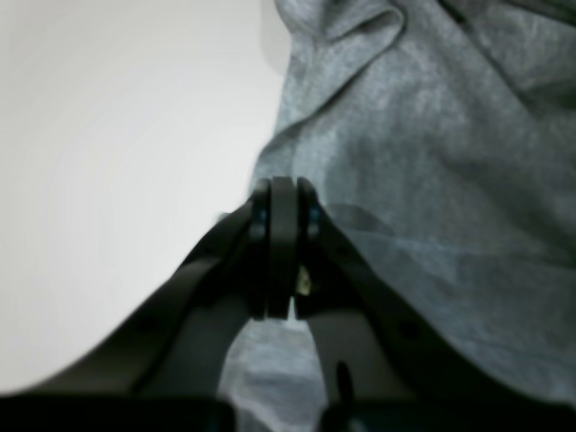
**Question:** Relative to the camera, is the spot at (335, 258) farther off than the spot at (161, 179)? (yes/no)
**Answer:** No.

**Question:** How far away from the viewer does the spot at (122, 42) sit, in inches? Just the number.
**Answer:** 7.3

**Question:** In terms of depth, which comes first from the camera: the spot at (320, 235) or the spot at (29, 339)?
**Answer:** spot at (320, 235)

